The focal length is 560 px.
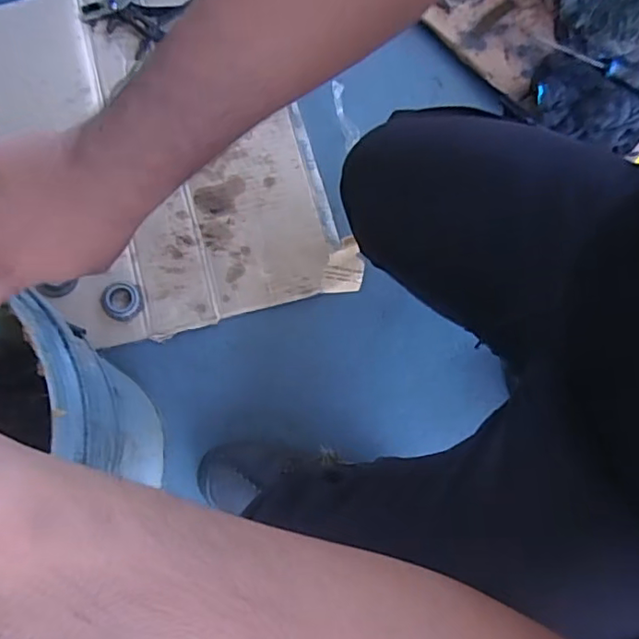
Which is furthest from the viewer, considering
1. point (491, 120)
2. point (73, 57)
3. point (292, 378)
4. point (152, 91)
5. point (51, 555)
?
point (73, 57)

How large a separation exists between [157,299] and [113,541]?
66.1 centimetres

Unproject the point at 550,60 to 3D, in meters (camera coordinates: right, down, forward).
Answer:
(0.347, -0.388, 0.892)

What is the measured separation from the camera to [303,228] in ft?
2.642

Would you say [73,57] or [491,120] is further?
[73,57]

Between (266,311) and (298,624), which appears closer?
(298,624)

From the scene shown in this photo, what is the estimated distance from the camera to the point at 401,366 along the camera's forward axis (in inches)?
30.14

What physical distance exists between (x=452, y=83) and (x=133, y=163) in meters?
0.683

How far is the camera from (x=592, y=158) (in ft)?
1.733

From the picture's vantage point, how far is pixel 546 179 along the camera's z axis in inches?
21.15

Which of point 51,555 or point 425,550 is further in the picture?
point 425,550

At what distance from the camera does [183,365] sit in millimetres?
759

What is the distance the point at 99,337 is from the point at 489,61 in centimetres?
70.2

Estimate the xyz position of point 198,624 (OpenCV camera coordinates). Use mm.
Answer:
(-33, 83, 146)

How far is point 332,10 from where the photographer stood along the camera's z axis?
11.84 inches

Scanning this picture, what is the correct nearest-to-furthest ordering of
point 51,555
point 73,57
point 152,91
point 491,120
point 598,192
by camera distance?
point 51,555 < point 152,91 < point 598,192 < point 491,120 < point 73,57

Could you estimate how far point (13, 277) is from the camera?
1.140 ft

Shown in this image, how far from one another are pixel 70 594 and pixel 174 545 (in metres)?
0.030

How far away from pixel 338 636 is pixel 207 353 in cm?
62.7

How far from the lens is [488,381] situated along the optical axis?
0.740 m

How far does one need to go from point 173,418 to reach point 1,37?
66.5 centimetres

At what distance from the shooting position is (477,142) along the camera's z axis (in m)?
0.586

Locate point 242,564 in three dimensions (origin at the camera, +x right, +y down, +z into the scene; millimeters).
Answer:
(-23, 73, 162)
